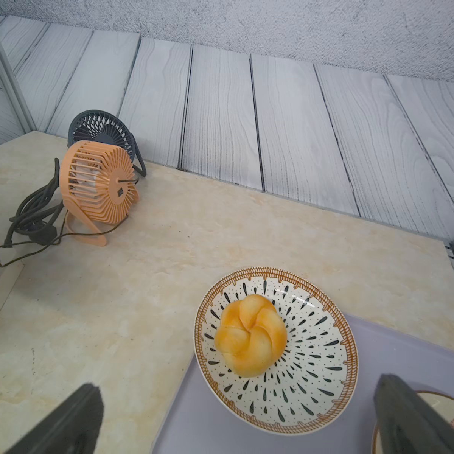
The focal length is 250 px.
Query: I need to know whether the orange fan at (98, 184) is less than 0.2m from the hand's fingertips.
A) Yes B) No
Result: B)
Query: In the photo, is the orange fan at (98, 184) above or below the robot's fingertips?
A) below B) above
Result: B)
